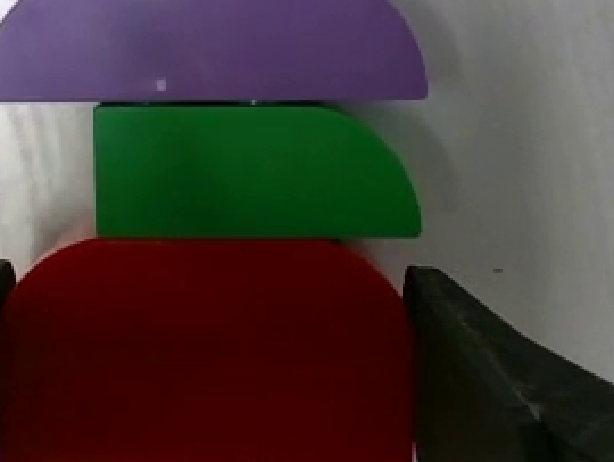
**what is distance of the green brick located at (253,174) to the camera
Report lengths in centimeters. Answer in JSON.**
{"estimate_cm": 12.9}

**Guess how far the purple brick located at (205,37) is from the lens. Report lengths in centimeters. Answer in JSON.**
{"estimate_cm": 12.4}

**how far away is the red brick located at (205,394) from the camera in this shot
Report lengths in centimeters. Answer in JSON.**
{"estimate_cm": 13.3}

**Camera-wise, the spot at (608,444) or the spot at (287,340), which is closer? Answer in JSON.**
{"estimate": "spot at (608,444)"}

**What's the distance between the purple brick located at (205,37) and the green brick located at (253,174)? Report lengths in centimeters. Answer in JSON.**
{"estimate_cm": 2.1}

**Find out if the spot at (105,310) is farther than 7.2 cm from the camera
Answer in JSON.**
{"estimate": true}

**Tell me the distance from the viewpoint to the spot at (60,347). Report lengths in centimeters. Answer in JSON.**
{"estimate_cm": 13.0}

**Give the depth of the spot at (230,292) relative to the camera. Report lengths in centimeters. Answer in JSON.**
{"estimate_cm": 13.1}

